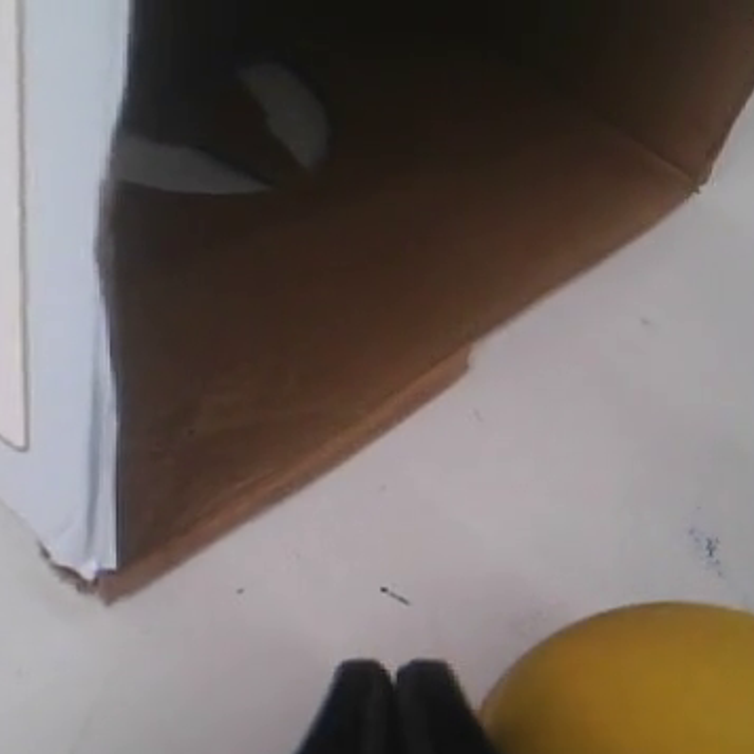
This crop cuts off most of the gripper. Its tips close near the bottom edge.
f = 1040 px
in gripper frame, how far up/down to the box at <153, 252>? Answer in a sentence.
The TCP, moving up or down in gripper coordinates to center on the box at <153, 252>, needs to go 0.036 metres up.
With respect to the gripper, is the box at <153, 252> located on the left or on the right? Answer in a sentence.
The box at <153, 252> is positioned to the gripper's left.
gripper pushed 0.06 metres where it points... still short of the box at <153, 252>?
yes
